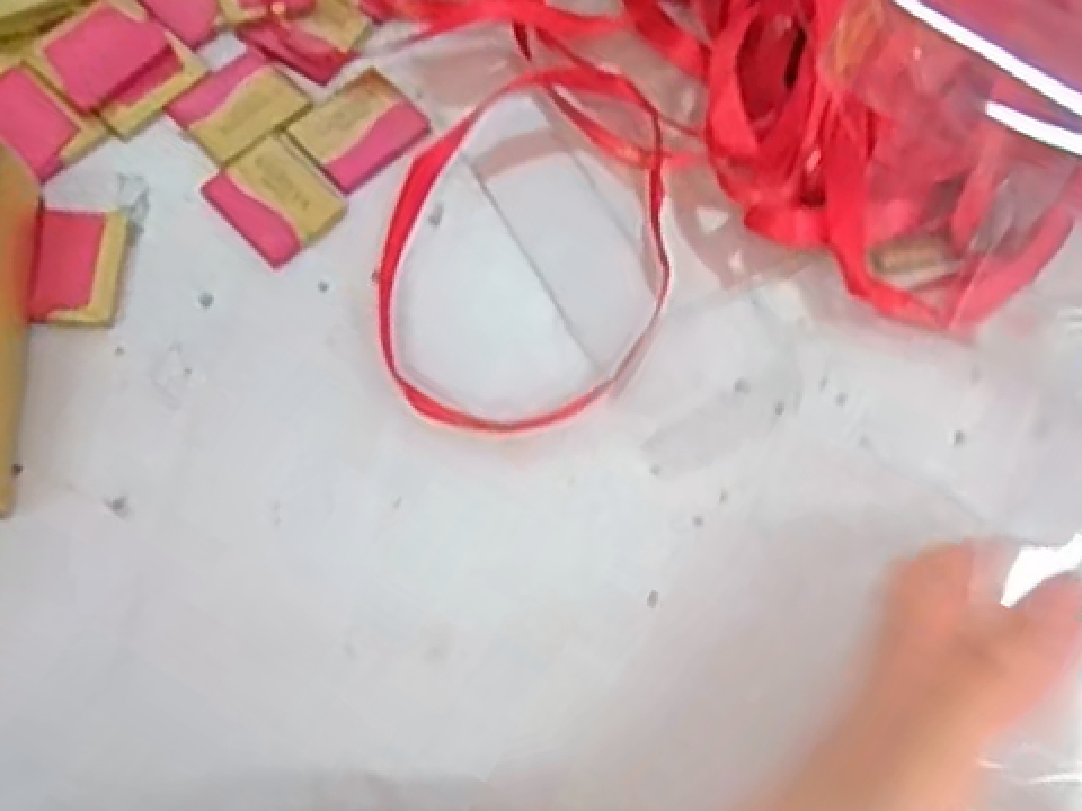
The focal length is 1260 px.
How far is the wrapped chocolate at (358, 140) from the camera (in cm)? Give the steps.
Edge pixels: (314, 164), (404, 95)
Real size ≈ 3.9 cm
Size in the image = √((404 - 314)² + (164 - 95)²) = 113 px
Depth = focal length × real size / size in the image = 1260 × 3.9 / 113 = 43.5 cm
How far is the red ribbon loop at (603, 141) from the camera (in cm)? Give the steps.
Edge pixels: (529, 65), (526, 434)
Real size ≈ 12.0 cm
Size in the image = √((529 - 526)² + (434 - 65)²) = 369 px
Depth = focal length × real size / size in the image = 1260 × 12.0 / 369 = 41.0 cm
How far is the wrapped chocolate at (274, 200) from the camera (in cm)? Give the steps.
Edge pixels: (239, 155), (319, 239)
Real size ≈ 3.8 cm
Size in the image = √((319 - 239)² + (239 - 155)²) = 116 px
Depth = focal length × real size / size in the image = 1260 × 3.8 / 116 = 41.3 cm
